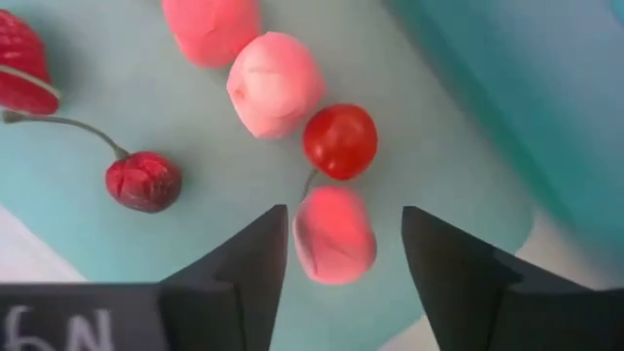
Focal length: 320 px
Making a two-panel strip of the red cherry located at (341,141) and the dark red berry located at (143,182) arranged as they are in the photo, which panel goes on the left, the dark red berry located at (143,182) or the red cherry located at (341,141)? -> The dark red berry.
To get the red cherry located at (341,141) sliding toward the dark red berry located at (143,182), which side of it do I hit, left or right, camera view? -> Right.
